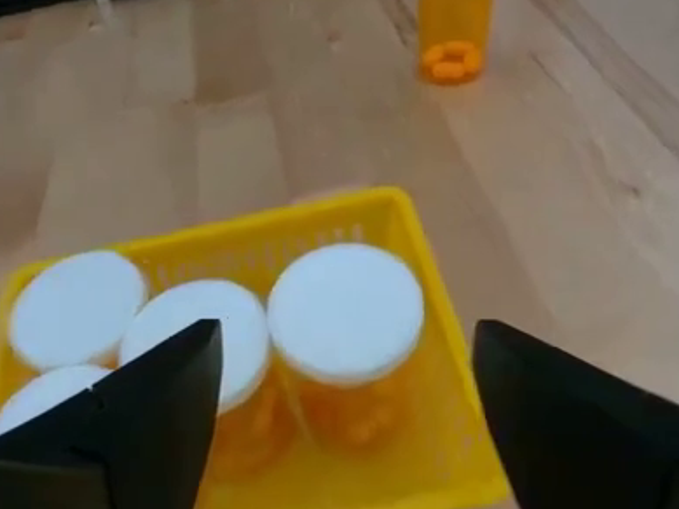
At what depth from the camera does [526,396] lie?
0.292 ft

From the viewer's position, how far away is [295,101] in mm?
349

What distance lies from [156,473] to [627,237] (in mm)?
248

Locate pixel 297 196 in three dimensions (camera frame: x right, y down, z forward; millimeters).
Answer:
(-23, -31, 297)

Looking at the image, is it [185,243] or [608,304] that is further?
[608,304]

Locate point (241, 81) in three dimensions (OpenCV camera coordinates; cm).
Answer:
(-6.6, -11.5, 37.0)

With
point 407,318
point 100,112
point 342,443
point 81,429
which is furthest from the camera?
point 100,112

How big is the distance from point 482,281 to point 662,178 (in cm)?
10.7

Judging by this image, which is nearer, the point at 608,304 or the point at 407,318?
the point at 407,318

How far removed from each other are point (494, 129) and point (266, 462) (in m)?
0.215

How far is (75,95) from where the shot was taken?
38.0cm

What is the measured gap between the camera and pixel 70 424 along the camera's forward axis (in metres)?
0.063

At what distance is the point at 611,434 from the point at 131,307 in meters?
0.143

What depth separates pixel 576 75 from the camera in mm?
339

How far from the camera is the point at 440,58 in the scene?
0.336m

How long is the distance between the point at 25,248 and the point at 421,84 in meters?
0.247

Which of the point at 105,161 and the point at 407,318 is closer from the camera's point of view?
the point at 407,318

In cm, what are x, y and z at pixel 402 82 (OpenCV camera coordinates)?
(3.8, -10.6, 35.1)

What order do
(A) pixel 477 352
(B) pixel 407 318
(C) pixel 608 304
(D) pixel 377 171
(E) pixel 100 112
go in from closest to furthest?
(A) pixel 477 352
(B) pixel 407 318
(C) pixel 608 304
(D) pixel 377 171
(E) pixel 100 112

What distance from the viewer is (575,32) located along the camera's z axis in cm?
36.7

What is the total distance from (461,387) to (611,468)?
0.094 m

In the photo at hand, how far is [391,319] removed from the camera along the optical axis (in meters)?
0.161

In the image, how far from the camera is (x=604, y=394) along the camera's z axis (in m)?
0.076
